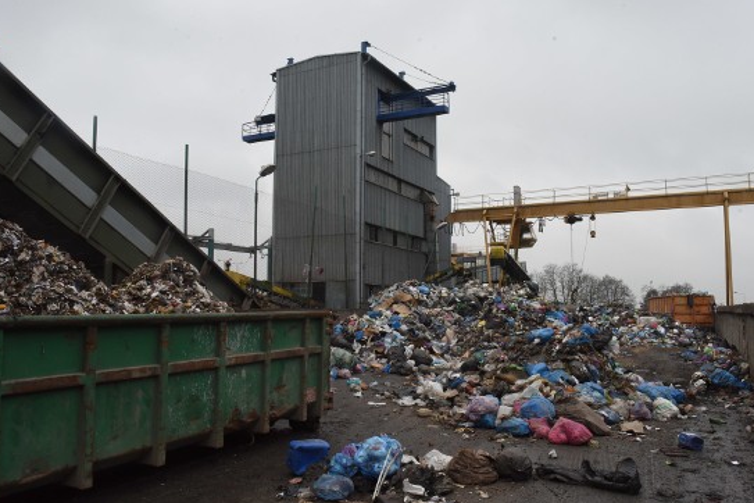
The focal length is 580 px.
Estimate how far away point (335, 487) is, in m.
4.223
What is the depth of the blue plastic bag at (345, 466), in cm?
450.0
